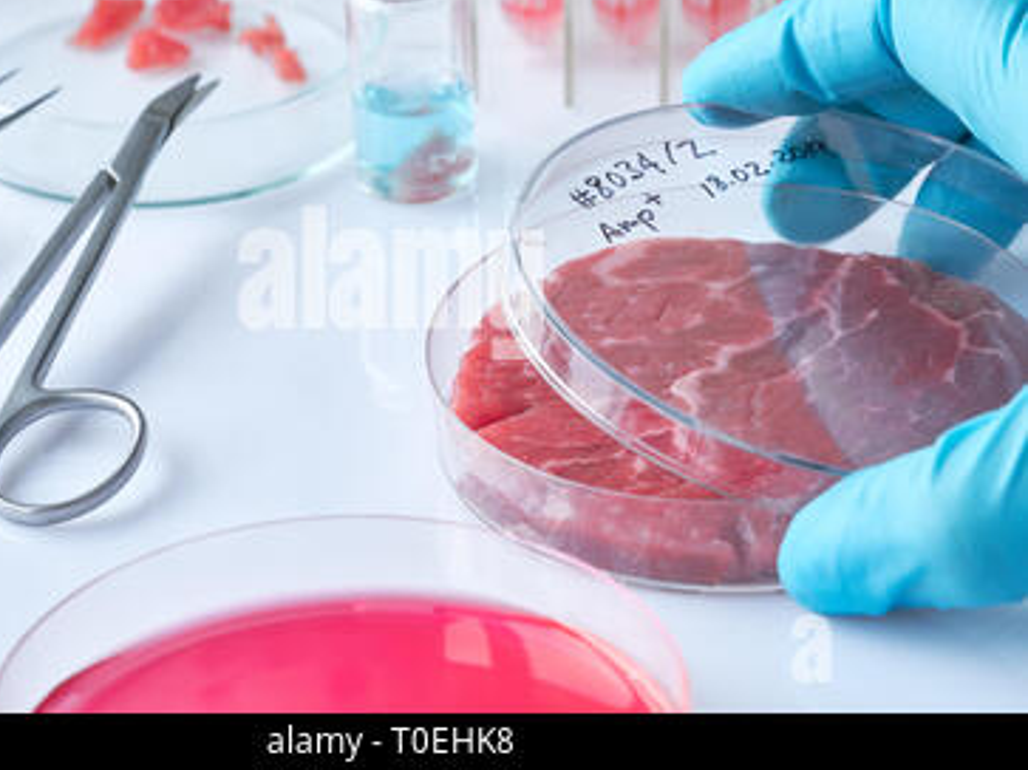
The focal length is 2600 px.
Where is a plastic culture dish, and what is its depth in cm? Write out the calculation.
Position in the image: (335, 629)
Endpoints: (7, 658), (658, 624)
Apparent span = √((658 − 7)² + (658 − 624)²) = 652 px
Real span ≈ 8.7 cm
Depth = focal length × real span / apparent span = 2600 × 8.7 / 652 = 34.7 cm
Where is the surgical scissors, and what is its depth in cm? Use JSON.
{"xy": [1, 326], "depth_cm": 39.2}
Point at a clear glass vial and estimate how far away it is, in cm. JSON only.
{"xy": [409, 66], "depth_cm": 44.8}
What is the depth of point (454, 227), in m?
0.43
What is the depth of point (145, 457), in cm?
38.7
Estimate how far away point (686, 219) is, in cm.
39.6
